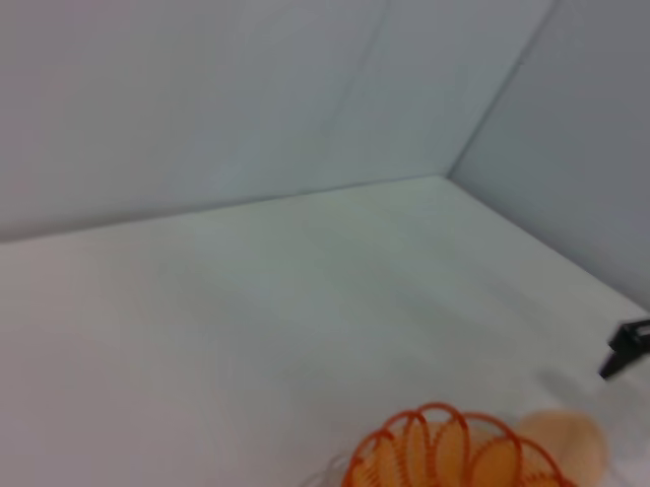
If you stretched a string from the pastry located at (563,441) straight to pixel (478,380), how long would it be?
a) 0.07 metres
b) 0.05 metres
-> a
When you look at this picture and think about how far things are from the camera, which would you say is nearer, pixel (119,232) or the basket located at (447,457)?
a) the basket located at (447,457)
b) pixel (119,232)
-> a
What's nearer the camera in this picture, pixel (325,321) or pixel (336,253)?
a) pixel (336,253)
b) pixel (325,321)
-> b
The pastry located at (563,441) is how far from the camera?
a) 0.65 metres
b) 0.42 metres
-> b
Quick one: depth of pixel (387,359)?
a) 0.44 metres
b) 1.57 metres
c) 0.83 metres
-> a
